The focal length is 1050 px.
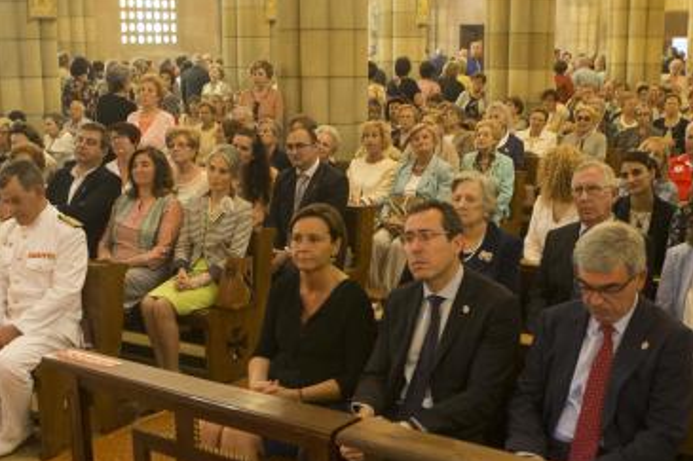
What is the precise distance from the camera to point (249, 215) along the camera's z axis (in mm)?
6305

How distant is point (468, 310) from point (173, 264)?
10.0 ft

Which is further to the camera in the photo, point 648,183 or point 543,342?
point 648,183

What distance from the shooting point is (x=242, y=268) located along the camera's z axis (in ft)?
20.5

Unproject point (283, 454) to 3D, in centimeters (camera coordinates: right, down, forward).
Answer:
(-24, 86, 396)

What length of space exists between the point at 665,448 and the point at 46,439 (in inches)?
128

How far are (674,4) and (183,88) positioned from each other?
67.5ft

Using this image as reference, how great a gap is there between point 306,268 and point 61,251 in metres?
1.92

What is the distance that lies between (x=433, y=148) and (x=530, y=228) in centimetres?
136

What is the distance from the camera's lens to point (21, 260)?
5.53 meters

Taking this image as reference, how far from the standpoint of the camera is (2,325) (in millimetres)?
5559

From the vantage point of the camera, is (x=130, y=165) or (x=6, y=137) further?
(x=6, y=137)

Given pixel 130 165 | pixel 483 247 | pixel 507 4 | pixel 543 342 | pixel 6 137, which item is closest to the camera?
pixel 543 342

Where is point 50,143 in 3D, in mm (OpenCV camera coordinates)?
(-3160, -922, 11263)

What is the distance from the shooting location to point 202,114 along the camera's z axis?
40.8ft

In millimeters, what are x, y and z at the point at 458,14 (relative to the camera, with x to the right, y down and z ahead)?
(3622, -6977, 34802)

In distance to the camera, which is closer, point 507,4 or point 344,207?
point 344,207

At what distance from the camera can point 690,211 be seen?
5531 millimetres

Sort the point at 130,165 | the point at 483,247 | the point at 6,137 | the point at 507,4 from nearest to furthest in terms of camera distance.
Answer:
the point at 483,247 < the point at 130,165 < the point at 6,137 < the point at 507,4

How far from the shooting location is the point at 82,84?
16.8 meters

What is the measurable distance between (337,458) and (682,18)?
32.5 m

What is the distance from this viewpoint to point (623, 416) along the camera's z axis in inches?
135

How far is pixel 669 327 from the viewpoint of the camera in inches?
134
